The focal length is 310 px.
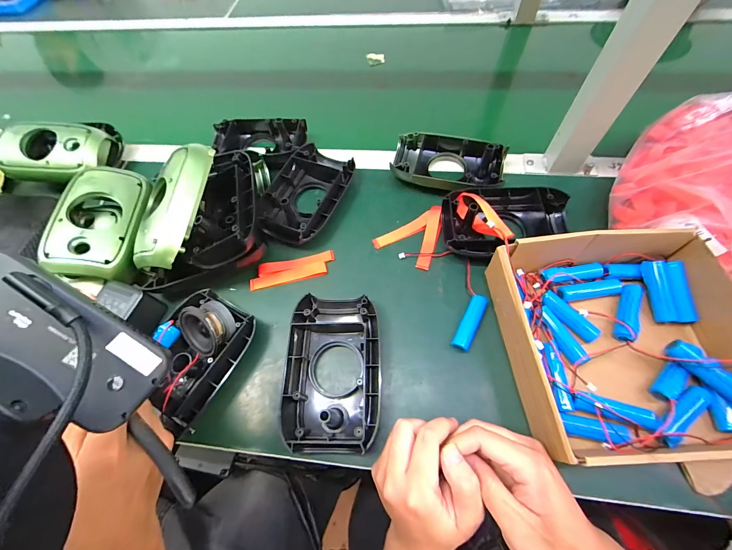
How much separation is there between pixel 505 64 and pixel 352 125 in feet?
1.599

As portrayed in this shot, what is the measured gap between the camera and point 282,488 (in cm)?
44.8

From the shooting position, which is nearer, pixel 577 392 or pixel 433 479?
pixel 433 479

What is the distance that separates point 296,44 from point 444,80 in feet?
1.470

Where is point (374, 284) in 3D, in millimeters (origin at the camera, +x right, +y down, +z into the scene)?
(10, 11, 390)

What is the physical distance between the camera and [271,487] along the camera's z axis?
1.497ft

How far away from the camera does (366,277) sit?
1.300 ft

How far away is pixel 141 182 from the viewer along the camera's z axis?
41.6cm

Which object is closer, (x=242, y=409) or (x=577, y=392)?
(x=577, y=392)

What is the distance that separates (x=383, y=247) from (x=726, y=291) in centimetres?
35.0

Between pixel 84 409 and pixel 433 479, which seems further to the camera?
pixel 433 479

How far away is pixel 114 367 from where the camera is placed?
164 millimetres

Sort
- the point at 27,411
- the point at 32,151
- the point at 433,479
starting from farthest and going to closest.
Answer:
the point at 32,151 > the point at 433,479 > the point at 27,411

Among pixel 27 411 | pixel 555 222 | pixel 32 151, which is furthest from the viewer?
pixel 32 151

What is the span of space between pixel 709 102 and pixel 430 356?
450 millimetres

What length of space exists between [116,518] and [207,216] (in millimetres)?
310

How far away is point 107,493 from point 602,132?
1.989ft

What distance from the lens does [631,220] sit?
36.5 cm

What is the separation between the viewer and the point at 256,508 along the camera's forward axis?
444 millimetres

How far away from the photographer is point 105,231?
0.371 metres

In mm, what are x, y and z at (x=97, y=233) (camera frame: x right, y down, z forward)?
(-317, -48, 366)

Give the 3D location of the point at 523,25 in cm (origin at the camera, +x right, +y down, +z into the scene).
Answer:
(33.5, -53.0, 65.9)

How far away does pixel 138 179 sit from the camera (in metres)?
0.417
